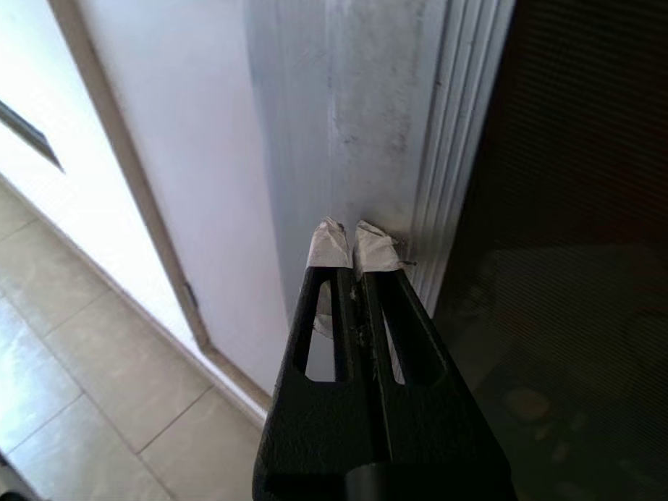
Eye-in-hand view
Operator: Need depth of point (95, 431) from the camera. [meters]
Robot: 1.426
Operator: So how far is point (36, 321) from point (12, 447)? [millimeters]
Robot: 484
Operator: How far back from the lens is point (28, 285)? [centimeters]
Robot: 181.4
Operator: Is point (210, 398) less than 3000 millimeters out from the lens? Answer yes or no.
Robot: Yes.
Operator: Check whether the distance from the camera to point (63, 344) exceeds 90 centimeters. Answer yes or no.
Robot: Yes.
